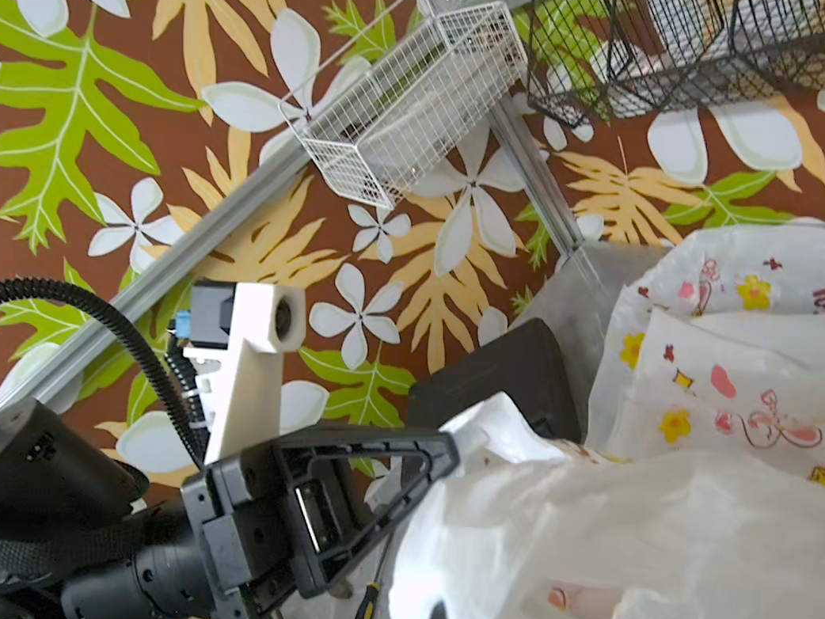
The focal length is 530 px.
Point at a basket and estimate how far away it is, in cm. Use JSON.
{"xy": [397, 120], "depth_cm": 61.4}
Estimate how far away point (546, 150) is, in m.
0.862
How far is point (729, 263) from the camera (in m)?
0.607
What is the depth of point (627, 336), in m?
0.636
